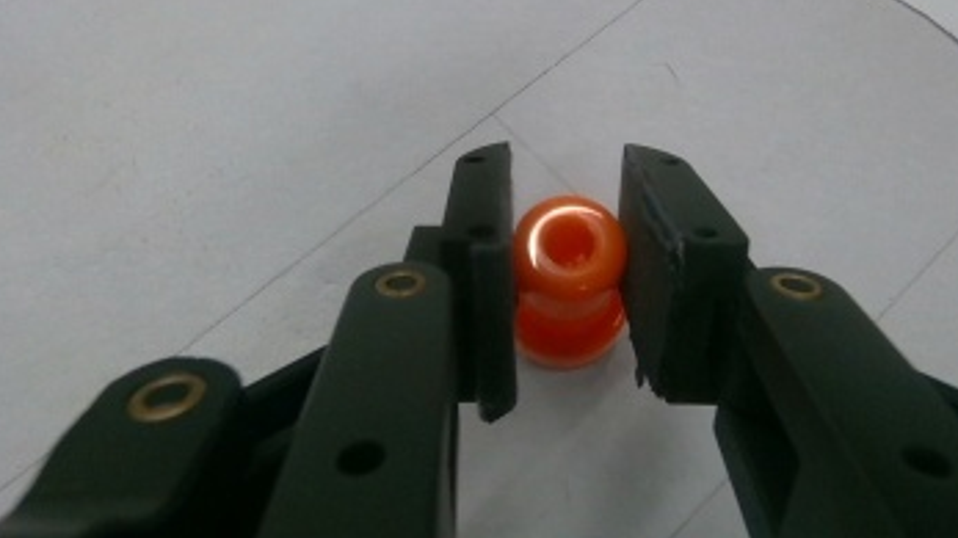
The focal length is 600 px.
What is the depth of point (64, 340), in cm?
12.7
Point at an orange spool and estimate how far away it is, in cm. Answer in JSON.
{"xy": [570, 238], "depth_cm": 10.4}
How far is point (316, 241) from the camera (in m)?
0.133
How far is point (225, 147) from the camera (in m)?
0.143
